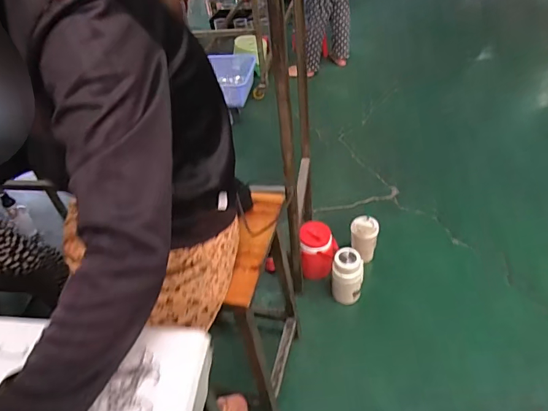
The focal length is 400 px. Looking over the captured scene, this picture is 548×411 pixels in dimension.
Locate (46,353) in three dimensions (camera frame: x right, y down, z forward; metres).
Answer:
(-0.216, 0.141, 0.385)

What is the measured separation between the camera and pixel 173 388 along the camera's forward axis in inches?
18.45

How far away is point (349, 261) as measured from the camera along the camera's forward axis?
4.222ft

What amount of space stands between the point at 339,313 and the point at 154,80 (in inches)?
43.63

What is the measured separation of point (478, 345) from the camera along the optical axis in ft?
4.093

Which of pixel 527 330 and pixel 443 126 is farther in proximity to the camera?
pixel 443 126

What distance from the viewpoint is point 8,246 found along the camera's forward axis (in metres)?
1.005

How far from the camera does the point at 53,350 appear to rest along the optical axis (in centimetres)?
38.6

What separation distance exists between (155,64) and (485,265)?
136.6cm

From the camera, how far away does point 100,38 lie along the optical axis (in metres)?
0.390

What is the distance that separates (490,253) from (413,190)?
41.1 cm

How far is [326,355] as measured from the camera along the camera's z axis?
50.10 inches

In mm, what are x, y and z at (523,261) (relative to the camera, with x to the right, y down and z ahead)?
(883, 196, 1431)

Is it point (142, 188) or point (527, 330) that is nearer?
point (142, 188)

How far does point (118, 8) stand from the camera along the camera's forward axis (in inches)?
15.94

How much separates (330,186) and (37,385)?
5.366ft

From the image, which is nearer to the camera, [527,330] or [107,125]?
[107,125]

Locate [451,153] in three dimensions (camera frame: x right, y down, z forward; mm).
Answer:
(773, -226, 1765)

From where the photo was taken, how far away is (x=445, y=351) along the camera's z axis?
1233mm

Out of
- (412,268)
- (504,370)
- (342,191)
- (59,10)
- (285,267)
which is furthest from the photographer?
(342,191)

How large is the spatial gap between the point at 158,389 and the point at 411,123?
1.815m

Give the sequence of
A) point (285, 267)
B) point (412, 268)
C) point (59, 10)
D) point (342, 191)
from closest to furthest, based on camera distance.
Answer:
point (59, 10) < point (285, 267) < point (412, 268) < point (342, 191)

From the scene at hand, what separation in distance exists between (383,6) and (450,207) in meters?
1.566
